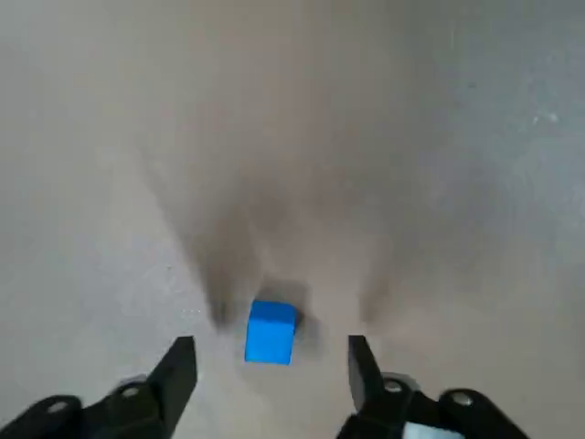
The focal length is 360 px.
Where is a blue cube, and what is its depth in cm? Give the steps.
Location: (272, 319)
Endpoints: (267, 362), (274, 302)
Size in pixels = √((274 - 267)² + (362 - 302)²) = 60 px
True size ≈ 2.6 cm
Depth = focal length · true size / size in pixels = 360 · 2.6 / 60 = 15.6 cm
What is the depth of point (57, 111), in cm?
14.8
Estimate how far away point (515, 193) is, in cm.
15.5
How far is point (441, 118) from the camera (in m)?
0.149
